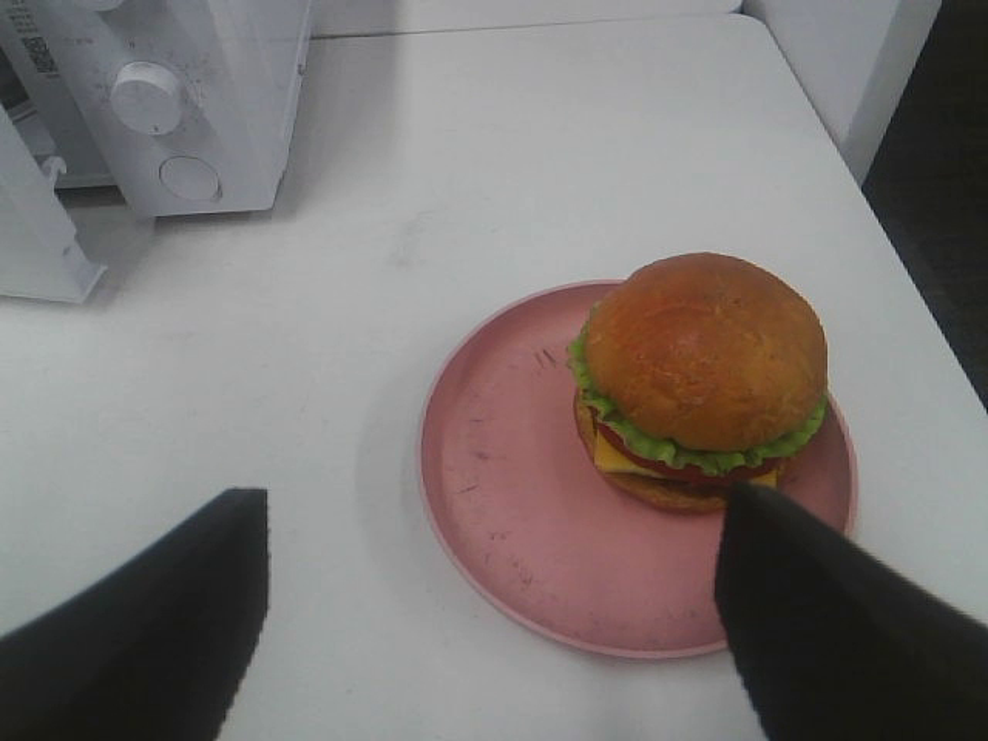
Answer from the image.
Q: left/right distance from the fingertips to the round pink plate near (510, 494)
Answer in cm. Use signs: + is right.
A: 1.3
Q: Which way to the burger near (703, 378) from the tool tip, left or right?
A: right
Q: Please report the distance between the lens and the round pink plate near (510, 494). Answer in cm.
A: 38.1
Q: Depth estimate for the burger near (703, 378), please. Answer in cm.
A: 31.8
